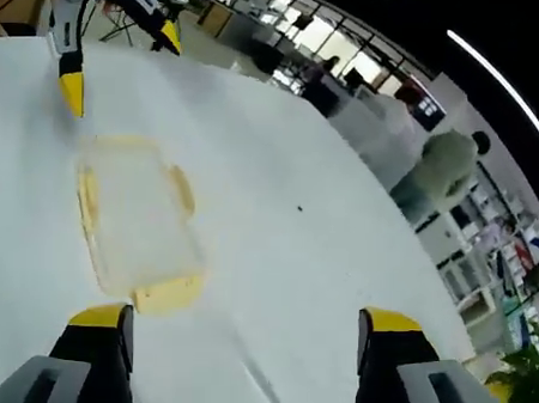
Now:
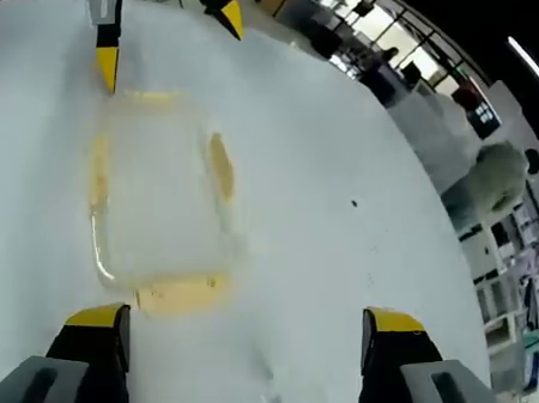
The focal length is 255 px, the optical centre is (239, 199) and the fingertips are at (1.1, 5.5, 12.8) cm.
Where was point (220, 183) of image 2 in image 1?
[184, 202]
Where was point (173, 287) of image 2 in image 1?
[156, 287]
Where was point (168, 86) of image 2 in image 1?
[128, 126]
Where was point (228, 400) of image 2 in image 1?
[218, 380]
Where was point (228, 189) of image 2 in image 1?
[190, 206]
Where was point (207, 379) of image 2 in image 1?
[198, 363]
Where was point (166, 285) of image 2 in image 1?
[153, 287]
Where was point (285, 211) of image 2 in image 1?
[242, 221]
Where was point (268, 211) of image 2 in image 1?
[227, 222]
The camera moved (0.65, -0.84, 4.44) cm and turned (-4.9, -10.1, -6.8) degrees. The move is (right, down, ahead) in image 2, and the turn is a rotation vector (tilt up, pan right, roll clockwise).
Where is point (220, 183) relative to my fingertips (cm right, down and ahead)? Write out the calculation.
Same point in image 1: (184, 202)
Lens distortion: too large to triangulate
Depth ≈ 20.7 cm
Right of the camera = (x - centre x) · depth / focal length = (220 - 239) · 20.7 / 255 = -1.5 cm
Down from the camera = (y - centre y) · depth / focal length = (183 - 199) · 20.7 / 255 = -1.3 cm
From the fingertips = (right, down, depth) - fingertips = (-1.5, -1.3, 20.7) - (1.1, 5.5, 12.8) = (-2.6, -6.8, 7.9) cm
Would the fingertips close on that exact spot? no
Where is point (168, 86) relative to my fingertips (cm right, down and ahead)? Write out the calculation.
Same point in image 1: (128, 126)
Lens distortion: too large to triangulate
Depth ≈ 26.8 cm
Right of the camera ≈ -8.4 cm
Down from the camera ≈ -13.2 cm
From the fingertips = (right, down, depth) - fingertips = (-8.4, -13.2, 26.8) - (1.1, 5.5, 12.8) = (-9.5, -18.7, 14.0) cm
Would the fingertips close on that exact spot? no
